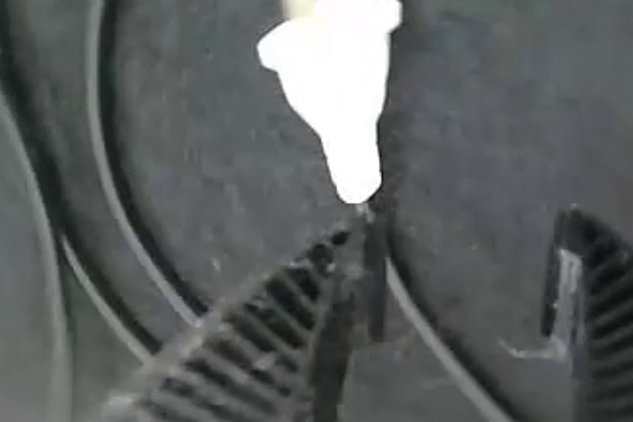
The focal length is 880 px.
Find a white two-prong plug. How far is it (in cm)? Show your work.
Position in the image: (335, 64)
Edges: (258, 51), (388, 68)
Apparent size = sqrt((388 - 258)^2 + (68 - 51)^2) = 131 px
Physical size ≈ 2.5 cm
Depth = focal length * physical size / apparent size = 880 * 2.5 / 131 = 16.8 cm
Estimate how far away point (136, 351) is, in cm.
20.5
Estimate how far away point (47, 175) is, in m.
0.18
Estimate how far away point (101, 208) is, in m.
0.19
